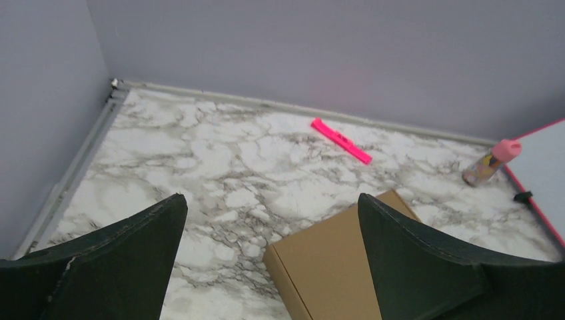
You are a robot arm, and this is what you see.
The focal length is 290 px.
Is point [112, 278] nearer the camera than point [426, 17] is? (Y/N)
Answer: Y.
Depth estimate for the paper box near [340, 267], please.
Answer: 0.408m.
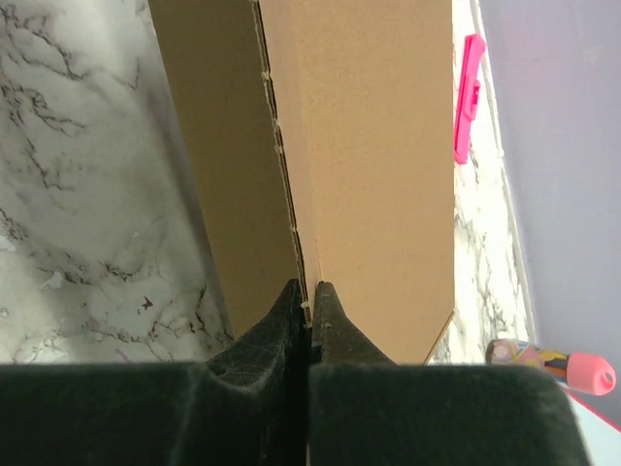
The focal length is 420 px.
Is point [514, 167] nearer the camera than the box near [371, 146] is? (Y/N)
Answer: N.
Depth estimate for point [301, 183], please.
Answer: 0.131m.
